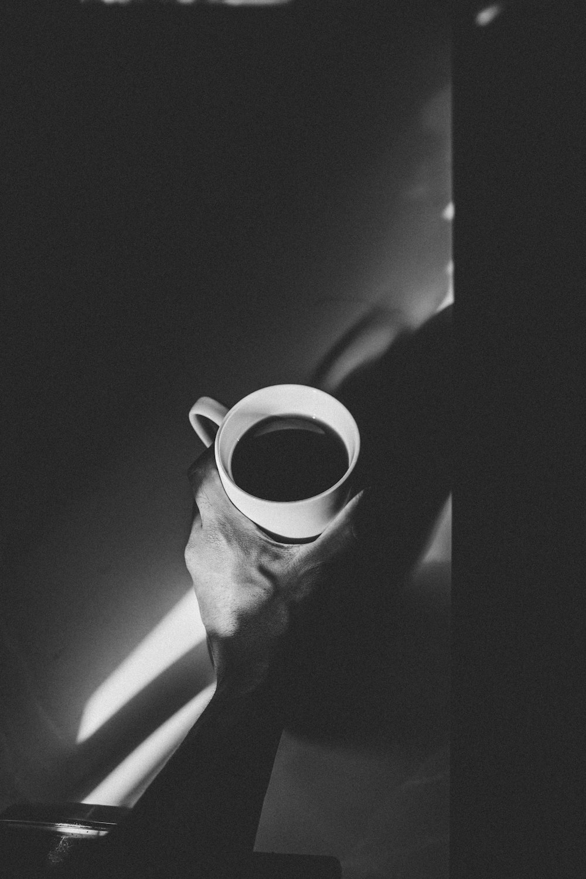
1. How long would a straight line from the dark liquid in mug @ (x=288, y=458) to the white ceramic mug @ (x=268, y=407) be?
3.5 cm.
2. Check whether the width of the dark liquid in mug @ (x=288, y=458) is under 4 cm. Reply YES or NO.
NO.
3. Set the gripper width for the white ceramic mug @ (x=268, y=407): how wide is it?
8.8 cm.
